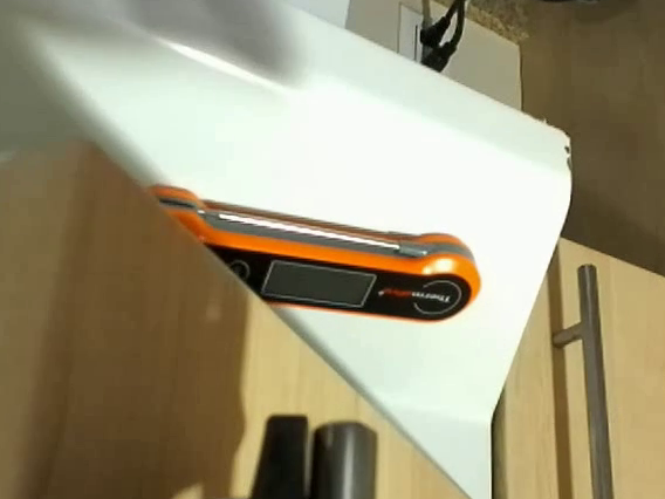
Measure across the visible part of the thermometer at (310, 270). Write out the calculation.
Actual span ≈ 3.8 cm
Edge pixels: (305, 306), (319, 222)
Span in the image = sqrt((319 - 305)^2 + (306 - 222)^2) = 85 px
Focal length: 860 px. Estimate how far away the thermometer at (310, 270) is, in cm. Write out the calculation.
Distance = focal length * actual span / span in the image = 860 * 3.8 / 85 = 38.4 cm
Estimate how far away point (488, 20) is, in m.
1.10
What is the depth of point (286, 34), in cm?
31.2
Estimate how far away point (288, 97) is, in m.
0.32
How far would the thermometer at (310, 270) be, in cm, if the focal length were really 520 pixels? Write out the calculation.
Distance = focal length * actual span / span in the image = 520 * 3.8 / 85 = 23.2 cm
